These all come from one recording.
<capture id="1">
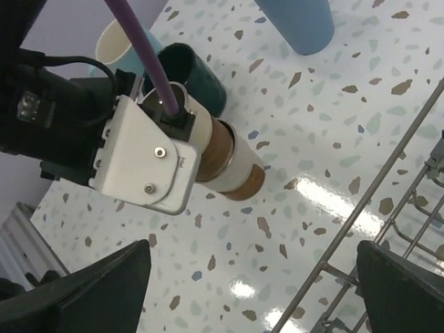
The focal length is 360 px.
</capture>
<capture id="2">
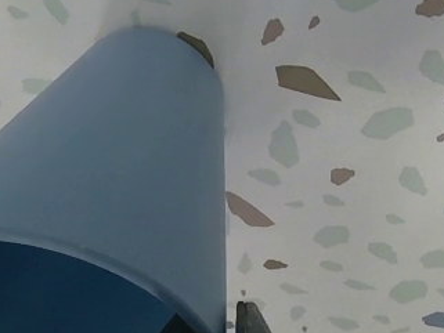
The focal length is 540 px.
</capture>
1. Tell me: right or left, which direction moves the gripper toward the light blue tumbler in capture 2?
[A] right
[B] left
B
